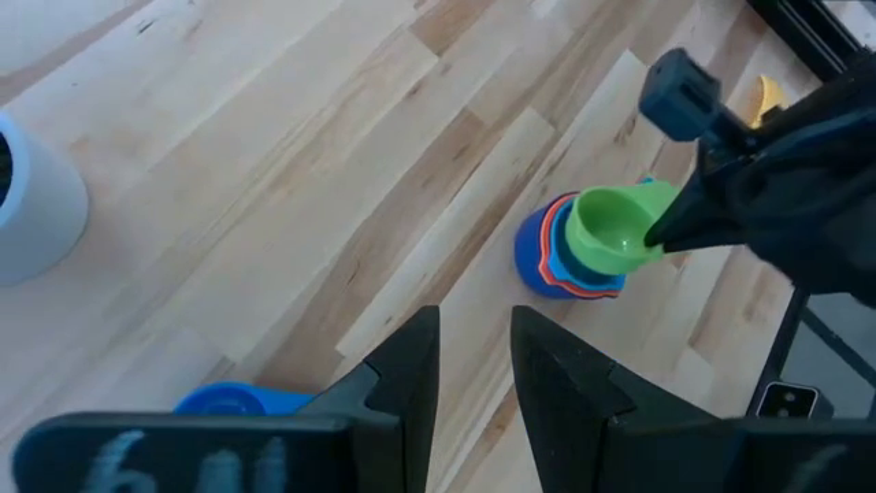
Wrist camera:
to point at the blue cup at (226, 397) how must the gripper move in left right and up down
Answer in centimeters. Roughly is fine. Left: 15 centimetres, then down: 13 centimetres
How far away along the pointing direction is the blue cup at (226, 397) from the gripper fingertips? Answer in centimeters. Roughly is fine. 13 centimetres
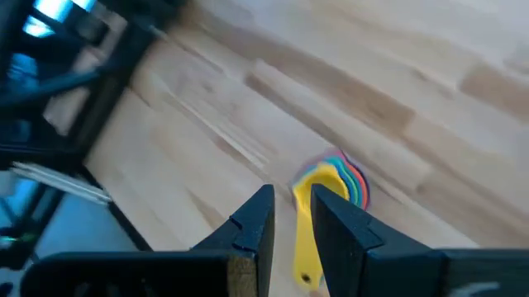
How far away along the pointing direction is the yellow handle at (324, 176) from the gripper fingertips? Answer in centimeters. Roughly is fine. 16 centimetres
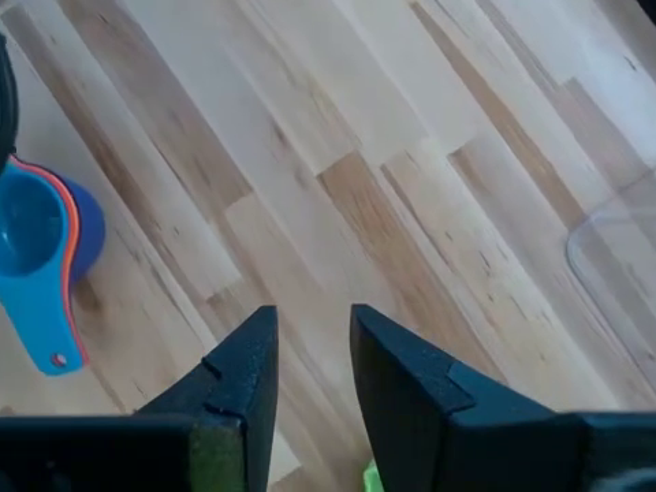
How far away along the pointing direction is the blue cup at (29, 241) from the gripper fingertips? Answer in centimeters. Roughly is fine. 19 centimetres
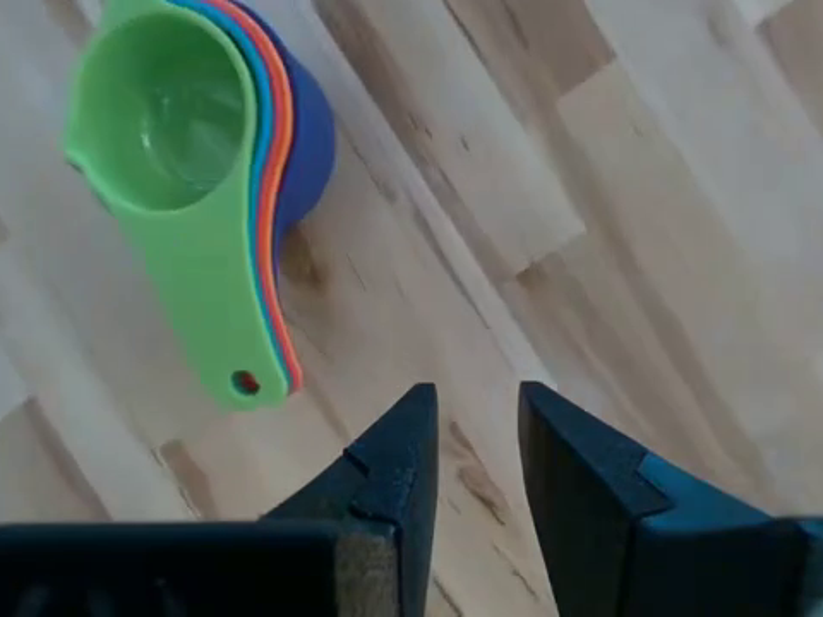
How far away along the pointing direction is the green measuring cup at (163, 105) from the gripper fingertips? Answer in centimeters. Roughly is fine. 11 centimetres
